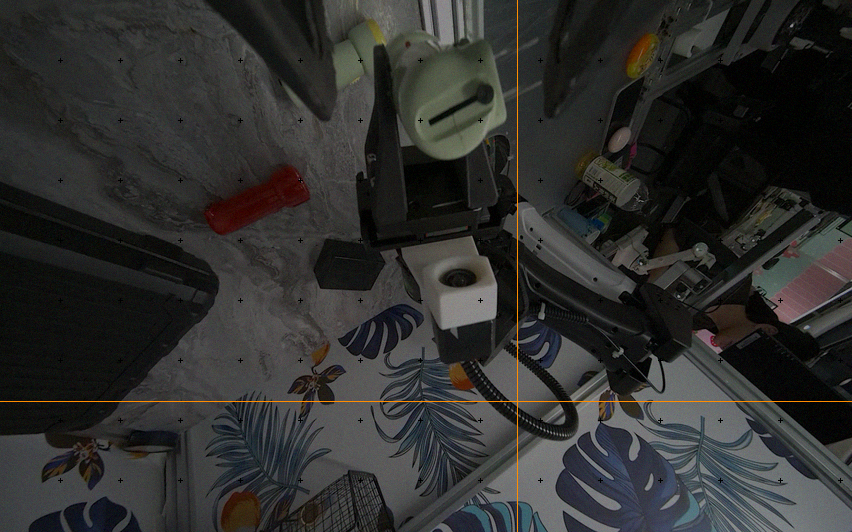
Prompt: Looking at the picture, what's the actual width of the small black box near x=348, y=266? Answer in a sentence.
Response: My estimate is 11.3 centimetres.

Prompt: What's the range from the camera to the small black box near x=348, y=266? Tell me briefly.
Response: Estimated at 52.0 centimetres.

